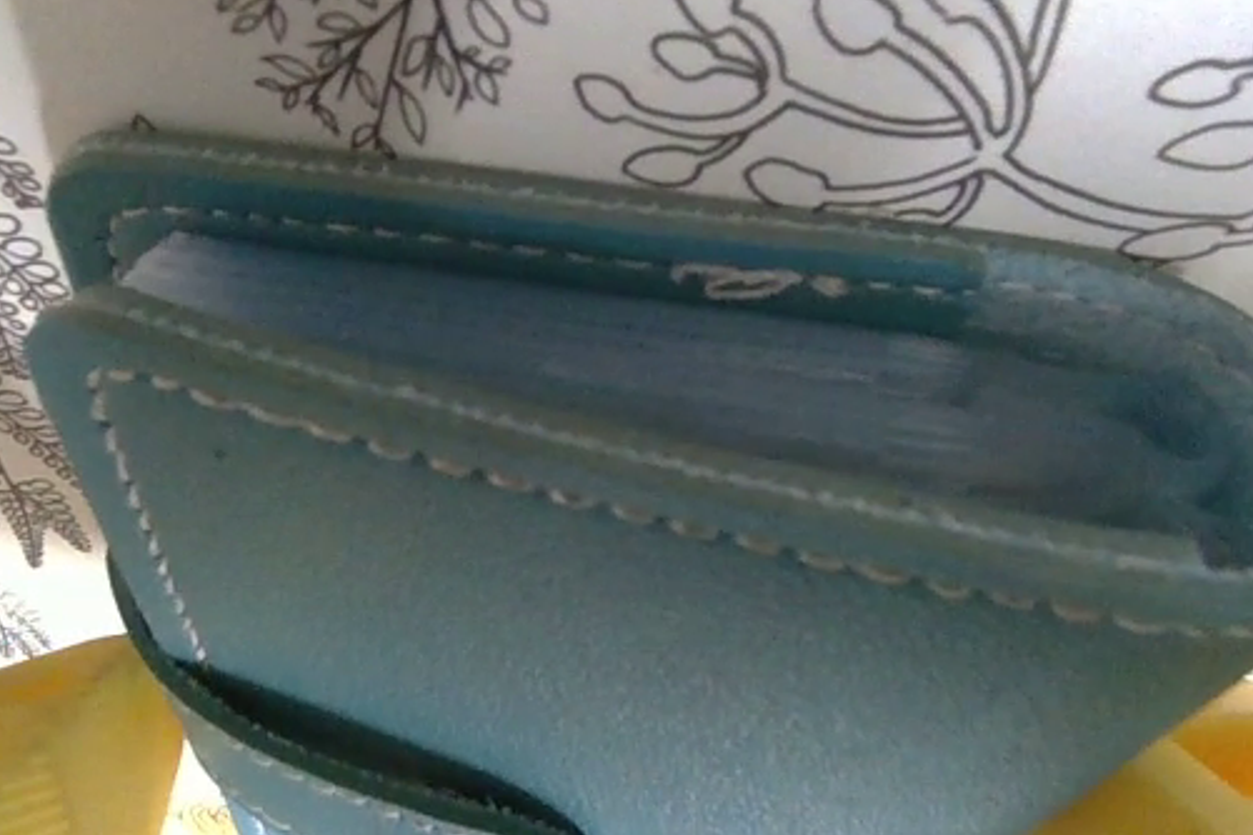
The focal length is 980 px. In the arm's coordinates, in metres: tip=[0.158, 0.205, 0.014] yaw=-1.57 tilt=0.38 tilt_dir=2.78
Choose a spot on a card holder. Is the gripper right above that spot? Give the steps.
Card holder: at (696, 648)
Where the gripper would land: (562, 671)
Error right in the image ≈ 0.010 m
Error up in the image ≈ 0.038 m
Image right, in the arm's axes = (cos(yaw), sin(yaw)) = (cos(-1.57), sin(-1.57)) = (0.001, -1.000)
Image up, in the arm's axes = (-sin(yaw), cos(yaw)) = (1.000, 0.001)
Move = error right × image right + error up × image up = 0.010 × (0.001, -1.000) + 0.038 × (1.000, 0.001) = (0.038, -0.010) m
New position = tip + move = (0.158, 0.205) + (0.038, -0.010) = (0.196, 0.195) m
Distance to move = √(0.038² + (-0.010)²) = 0.039 m
Lined up (within 0.02 m)? 0.039 ≥ 0.02, so no
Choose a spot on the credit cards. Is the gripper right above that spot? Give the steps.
Credit cards: at (618, 366)
Where the gripper would land: (562, 671)
Error right in the image ≈ 0.004 m
Error up in the image ≈ 0.050 m
Image right, in the arm's axes = (cos(yaw), sin(yaw)) = (cos(-1.57), sin(-1.57)) = (0.001, -1.000)
Image up, in the arm's axes = (-sin(yaw), cos(yaw)) = (1.000, 0.001)
Move = error right × image right + error up × image up = 0.004 × (0.001, -1.000) + 0.050 × (1.000, 0.001) = (0.050, -0.004) m
New position = tip + move = (0.158, 0.205) + (0.050, -0.004) = (0.208, 0.201) m
Distance to move = √(0.050² + (-0.004)²) = 0.050 m
Lined up (within 0.02 m)? 0.050 ≥ 0.02, so no
